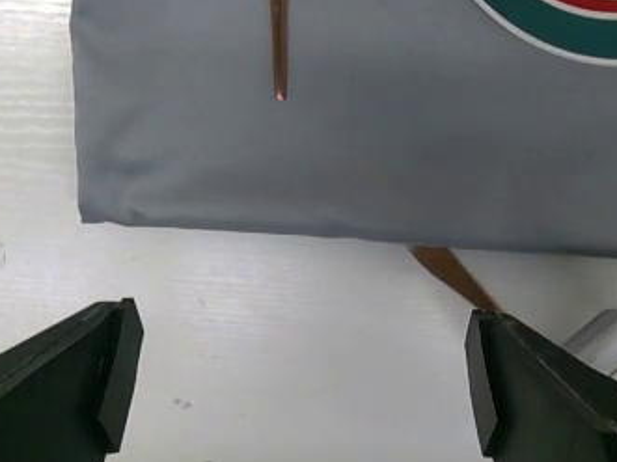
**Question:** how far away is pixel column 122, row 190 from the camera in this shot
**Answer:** Estimated at 333 millimetres.

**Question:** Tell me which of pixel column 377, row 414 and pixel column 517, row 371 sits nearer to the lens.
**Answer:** The nearer one is pixel column 517, row 371.

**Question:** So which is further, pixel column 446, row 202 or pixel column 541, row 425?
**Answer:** I think pixel column 446, row 202.

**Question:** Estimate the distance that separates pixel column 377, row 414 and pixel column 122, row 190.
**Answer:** Roughly 180 millimetres in a straight line.

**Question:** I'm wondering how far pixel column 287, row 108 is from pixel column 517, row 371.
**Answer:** Around 231 millimetres, point to point.

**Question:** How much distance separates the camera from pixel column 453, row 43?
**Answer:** Roughly 329 millimetres.

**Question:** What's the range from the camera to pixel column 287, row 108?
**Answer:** The depth is 333 millimetres.

